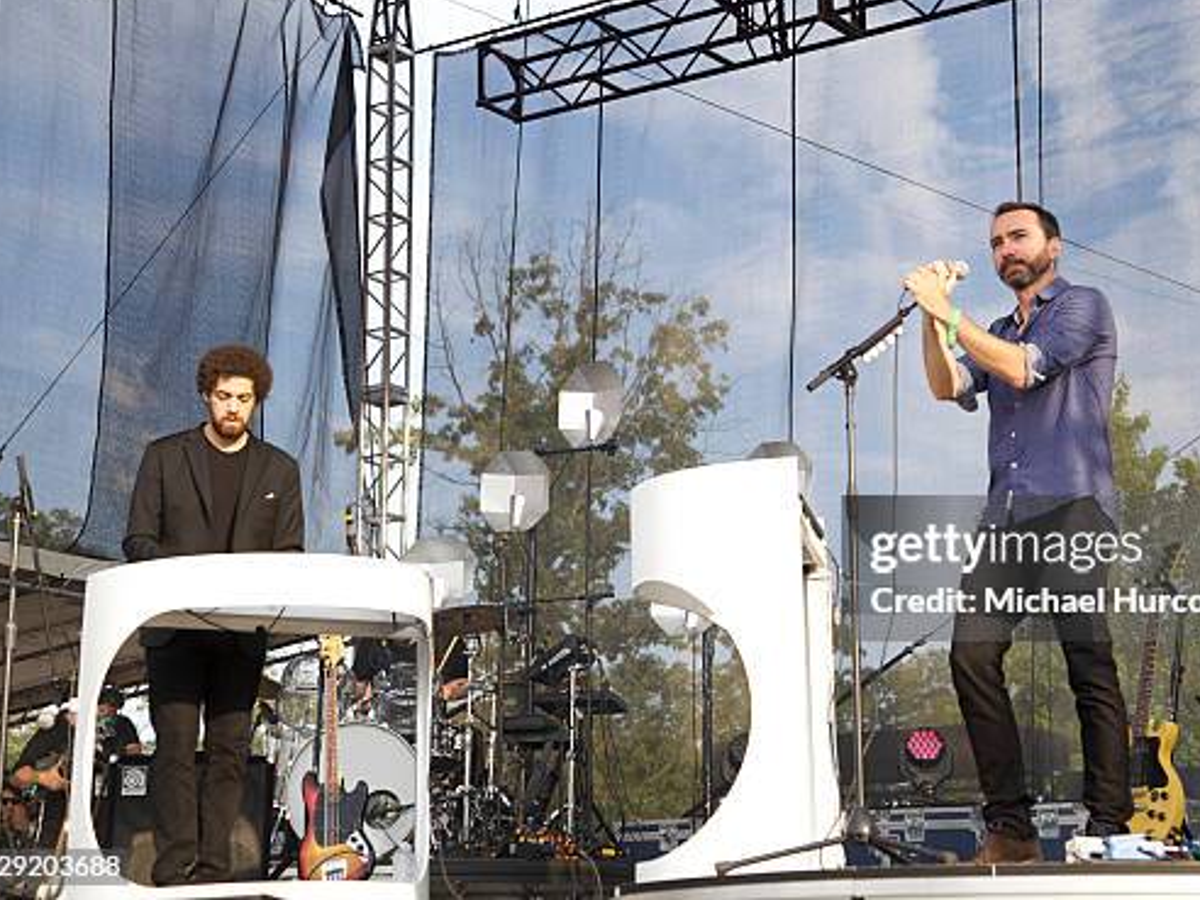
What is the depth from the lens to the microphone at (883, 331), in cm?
368.2
